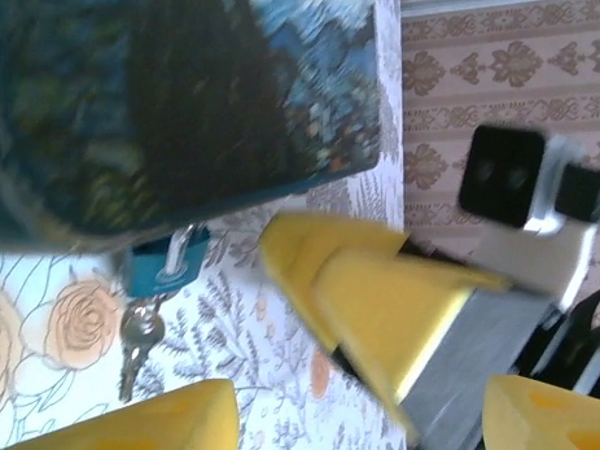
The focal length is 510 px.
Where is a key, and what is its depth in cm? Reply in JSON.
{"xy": [141, 330], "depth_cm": 17.4}
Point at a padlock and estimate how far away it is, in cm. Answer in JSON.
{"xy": [161, 266], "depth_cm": 15.6}
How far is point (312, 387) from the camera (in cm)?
33.5
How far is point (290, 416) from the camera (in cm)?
29.7
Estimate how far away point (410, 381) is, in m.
0.131
